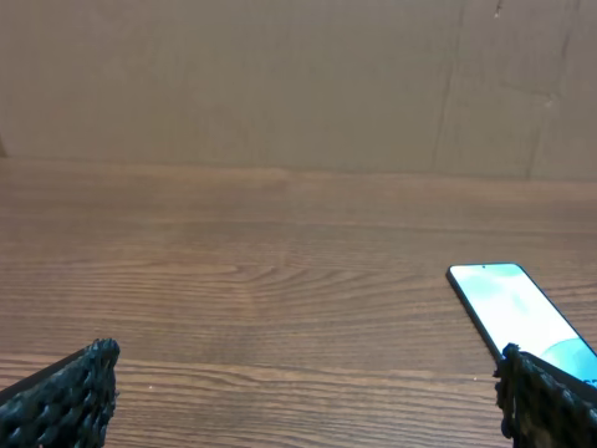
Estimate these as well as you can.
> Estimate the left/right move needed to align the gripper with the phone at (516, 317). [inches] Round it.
right 7
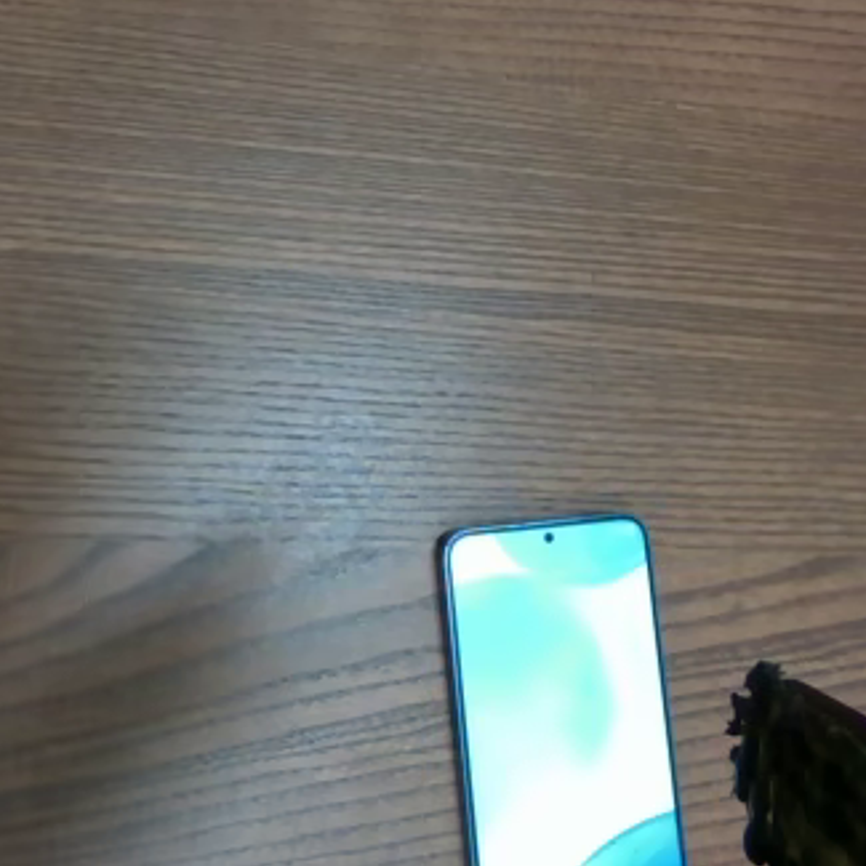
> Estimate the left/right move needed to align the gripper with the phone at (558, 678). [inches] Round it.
right 3
